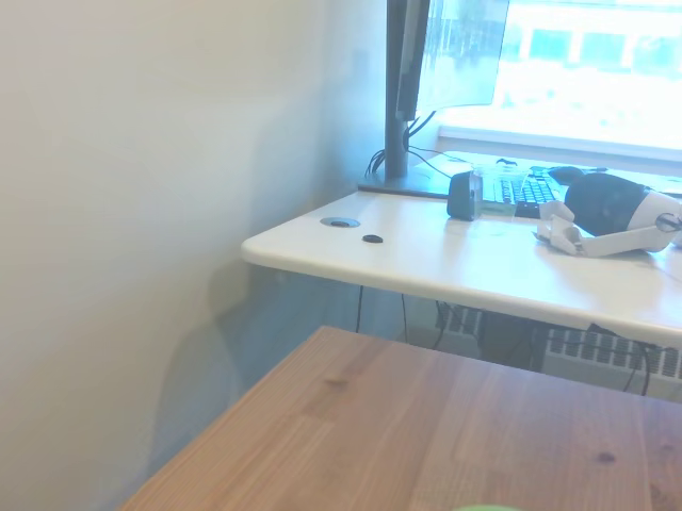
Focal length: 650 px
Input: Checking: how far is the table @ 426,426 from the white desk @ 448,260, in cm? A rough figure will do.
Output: Just about 37 centimeters.
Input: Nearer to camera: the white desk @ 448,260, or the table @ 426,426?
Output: Looks like the table.
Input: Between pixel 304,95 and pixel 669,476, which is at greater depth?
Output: My answer is pixel 304,95.
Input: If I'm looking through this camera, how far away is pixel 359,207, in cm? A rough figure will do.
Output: That's 111 centimeters.
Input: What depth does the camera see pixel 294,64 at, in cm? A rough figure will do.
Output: Looks like 107 centimeters.
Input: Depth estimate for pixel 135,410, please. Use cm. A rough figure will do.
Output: The camera is 84 centimeters from pixel 135,410.
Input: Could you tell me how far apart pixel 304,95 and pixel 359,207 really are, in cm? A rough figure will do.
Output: They're about 21 centimeters apart.
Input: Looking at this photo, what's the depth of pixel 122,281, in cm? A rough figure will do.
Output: Pixel 122,281 sits about 77 centimeters away.
